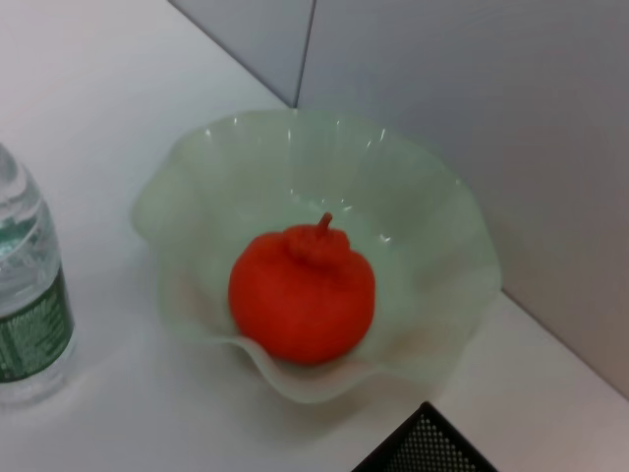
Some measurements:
Q1. For the log: distance between pixel (412,319) and pixel (136,246)? Report lengths in m.
A1. Roughly 0.185 m.

Q2. For the log: distance between pixel (235,269) and pixel (73,425)? Report lengths in m.
A2. Roughly 0.114 m.

Q3. For the log: distance between pixel (378,450) and pixel (422,406)? Report lengths in m.
A3. Roughly 0.026 m.

Q4. Tell me how far into the scene pixel (73,425) sits, measured from the camera. Report lengths in m.
A4. Roughly 0.308 m.

Q5. Which is more close to camera, pixel (600,124) or pixel (378,450)?
A5. Pixel (378,450).

Q6. How far does pixel (136,246) lie from the point of view of this shot? Report lengths in m.
A6. Roughly 0.390 m.

Q7. Need to know the nearer one: pixel (235,269) or pixel (422,406).
A7. Pixel (422,406).

